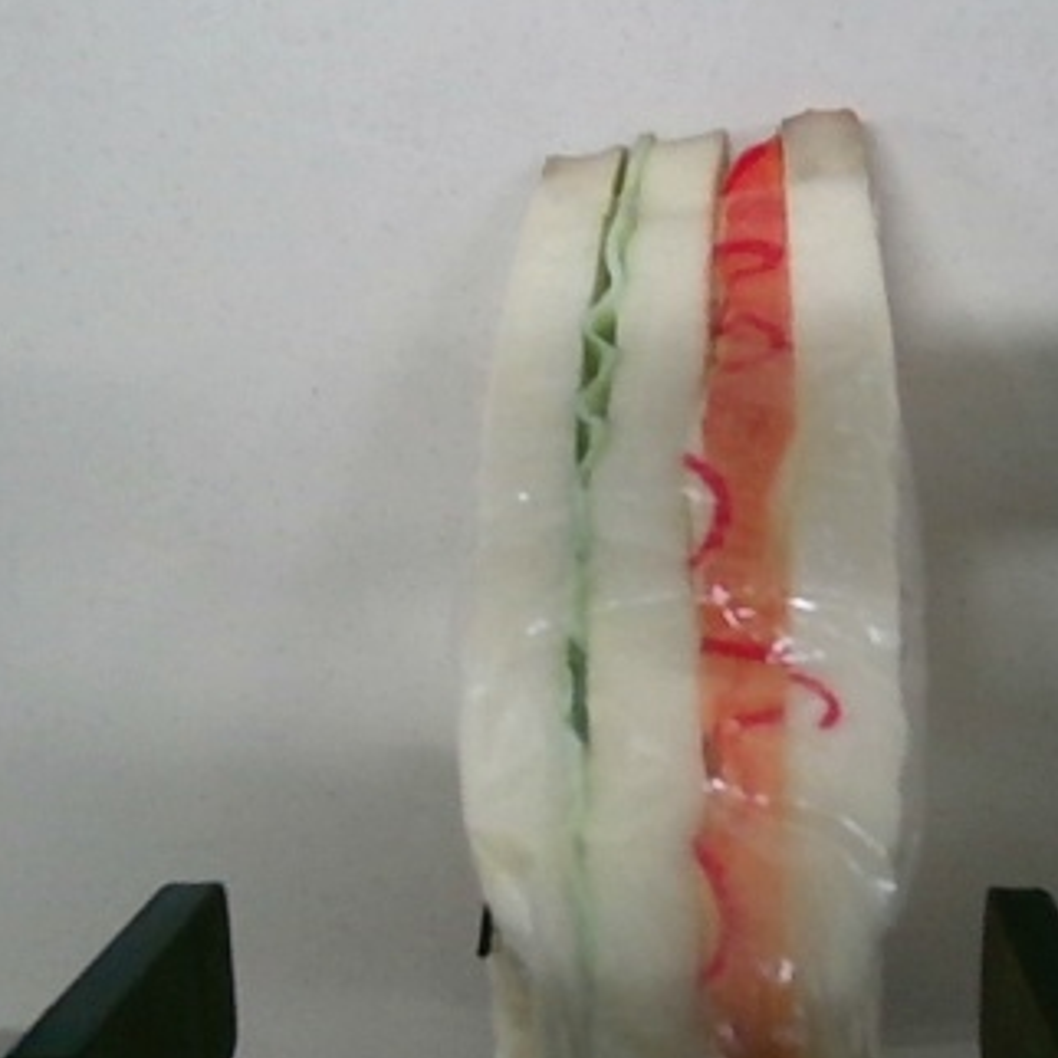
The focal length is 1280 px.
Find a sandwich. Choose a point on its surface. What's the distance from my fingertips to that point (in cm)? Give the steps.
Where the fingertips would meet: pixel (617, 905), depth ≈ 16.3 cm
Sandwich: pixel (688, 678), depth ≈ 13.8 cm
Forward = object depth - fingertip depth = 13.8 - 16.3 = -2.5 cm
Right of the fingertips ≈ 1.0 cm
Down from the fingertips ≈ -3.3 cm
Distance = sqrt(forward^2 + right^2 + down^2) = sqrt((-2.5)^2 + 1.0^2 + (-3.3)^2) = 4.3 cm
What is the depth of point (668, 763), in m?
0.133
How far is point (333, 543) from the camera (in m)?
0.206
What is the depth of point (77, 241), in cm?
19.7
